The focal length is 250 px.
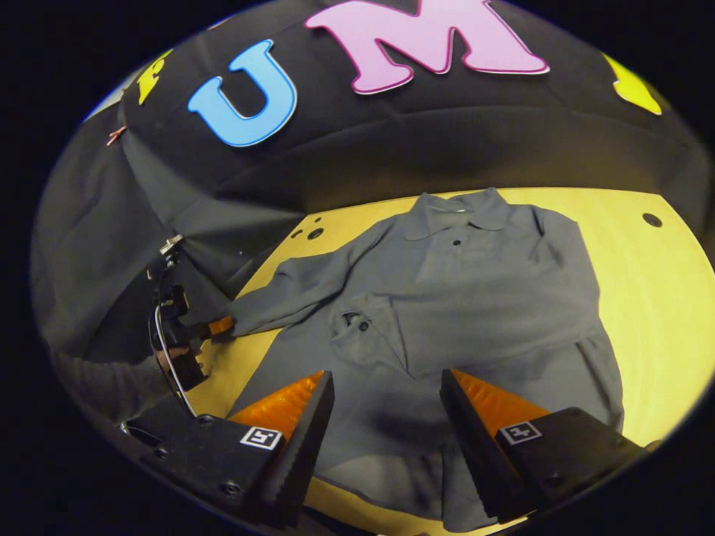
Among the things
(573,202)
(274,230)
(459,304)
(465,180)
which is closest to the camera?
(459,304)

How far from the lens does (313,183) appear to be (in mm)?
588

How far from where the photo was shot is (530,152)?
12.88 inches

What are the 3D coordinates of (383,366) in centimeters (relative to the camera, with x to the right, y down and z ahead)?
(2.9, 13.1, 25.6)

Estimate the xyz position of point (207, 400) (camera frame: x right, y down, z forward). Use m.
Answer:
(-0.320, 0.303, 0.344)

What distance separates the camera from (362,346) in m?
0.29

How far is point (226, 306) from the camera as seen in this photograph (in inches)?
21.42

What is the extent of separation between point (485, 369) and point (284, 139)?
604 mm

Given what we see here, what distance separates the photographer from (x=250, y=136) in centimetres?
44.5

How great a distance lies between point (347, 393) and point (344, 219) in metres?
0.51

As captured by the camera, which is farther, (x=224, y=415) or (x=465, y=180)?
(x=465, y=180)

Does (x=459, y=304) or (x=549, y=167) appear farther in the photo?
(x=549, y=167)

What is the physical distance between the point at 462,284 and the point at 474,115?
34.3 centimetres

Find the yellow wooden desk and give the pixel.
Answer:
[652, 298]

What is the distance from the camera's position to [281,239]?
0.80 metres

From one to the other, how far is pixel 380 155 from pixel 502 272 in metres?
0.37

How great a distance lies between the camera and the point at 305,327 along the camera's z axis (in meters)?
0.38

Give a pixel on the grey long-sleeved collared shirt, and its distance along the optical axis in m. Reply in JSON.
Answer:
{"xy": [466, 313], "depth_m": 0.264}

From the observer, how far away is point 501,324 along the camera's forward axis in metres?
0.23
